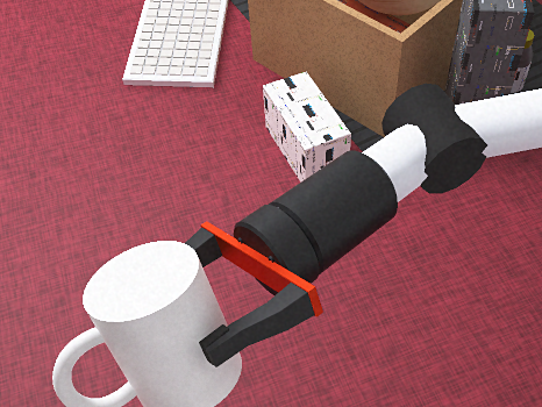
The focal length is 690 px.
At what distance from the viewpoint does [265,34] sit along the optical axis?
100.5 centimetres

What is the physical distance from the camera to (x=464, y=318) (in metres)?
0.775

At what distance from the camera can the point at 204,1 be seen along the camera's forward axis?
113.5 cm

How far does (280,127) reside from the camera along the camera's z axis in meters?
0.908

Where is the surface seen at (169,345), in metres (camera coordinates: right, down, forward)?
(-0.056, 0.079, 0.390)

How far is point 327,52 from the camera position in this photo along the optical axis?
0.932 meters

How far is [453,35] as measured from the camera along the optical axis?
925mm

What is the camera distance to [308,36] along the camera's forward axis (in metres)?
0.939

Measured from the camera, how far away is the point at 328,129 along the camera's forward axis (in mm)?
863

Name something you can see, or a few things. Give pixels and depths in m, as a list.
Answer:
- box (304, 125): 0.870 m
- keyboard (180, 25): 1.102 m

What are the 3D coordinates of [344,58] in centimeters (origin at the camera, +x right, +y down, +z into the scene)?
(9.8, -19.1, 91.3)

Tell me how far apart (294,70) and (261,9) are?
0.313 feet
